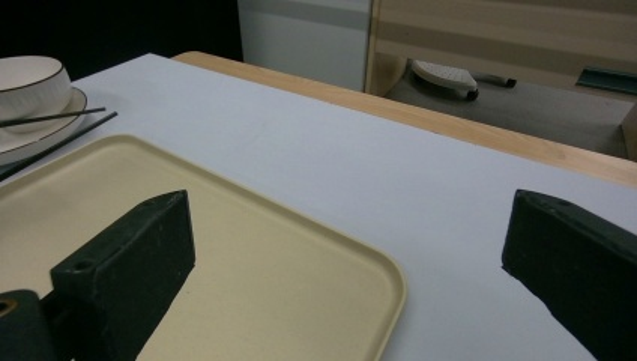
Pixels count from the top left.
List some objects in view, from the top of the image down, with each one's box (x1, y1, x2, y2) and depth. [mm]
- white bowl: [0, 56, 72, 132]; 353 mm
- white plate: [0, 87, 87, 165]; 370 mm
- beige tray: [0, 135, 406, 361]; 249 mm

